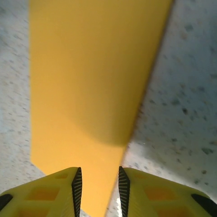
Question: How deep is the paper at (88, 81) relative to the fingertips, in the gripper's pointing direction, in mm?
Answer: ~38 mm

